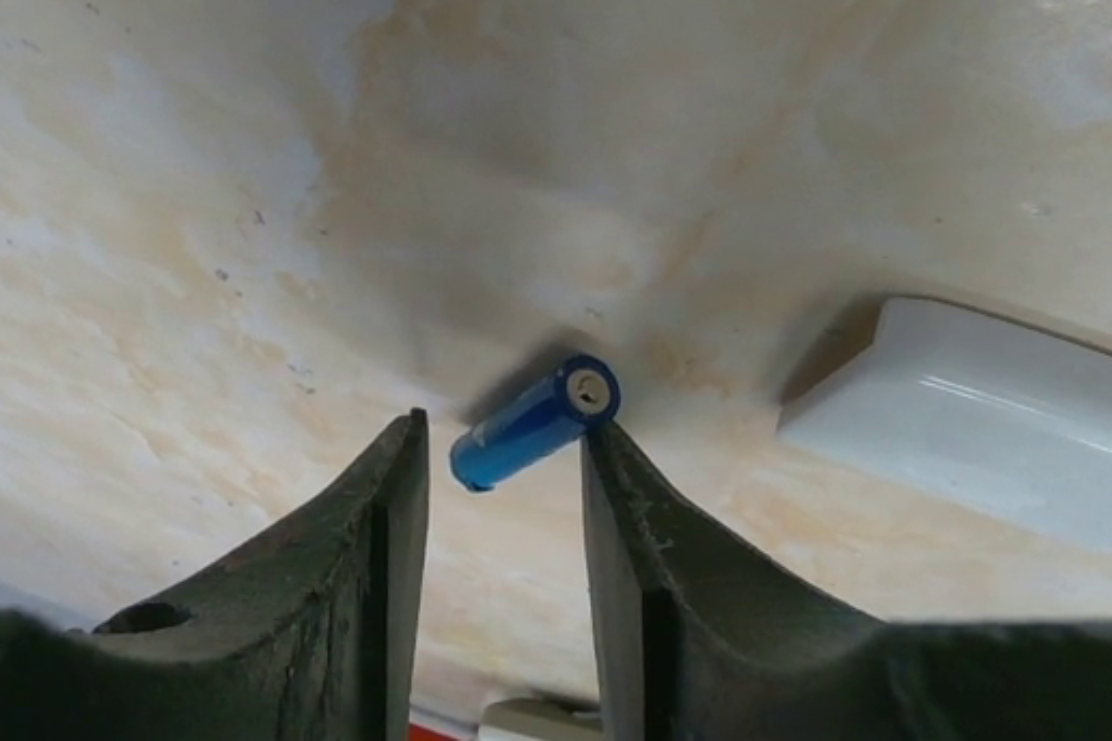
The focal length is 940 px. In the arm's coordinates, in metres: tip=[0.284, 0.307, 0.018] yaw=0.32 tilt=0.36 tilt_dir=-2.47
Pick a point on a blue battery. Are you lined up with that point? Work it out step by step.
Blue battery: pixel (565, 406)
Spot straight below the gripper: (505, 427)
Gap right in the image ~ 0.010 m
Gap up in the image ~ 0.016 m
Image right, in the arm's axes = (cos(yaw), sin(yaw)) = (cos(0.32), sin(0.32)) = (0.949, 0.315)
Image up, in the arm's axes = (-sin(yaw), cos(yaw)) = (-0.315, 0.949)
Move = gap right * image right + gap up * image up = 0.010 * (0.949, 0.315) + 0.016 * (-0.315, 0.949) = (0.004, 0.018) m
Target = tip + move = (0.284, 0.307) + (0.004, 0.018) = (0.288, 0.325) m
Distance to move = sqrt(0.004**2 + 0.018**2) = 0.018 m
Lined up (within 0.02 m)? 0.018 < 0.02, so yes
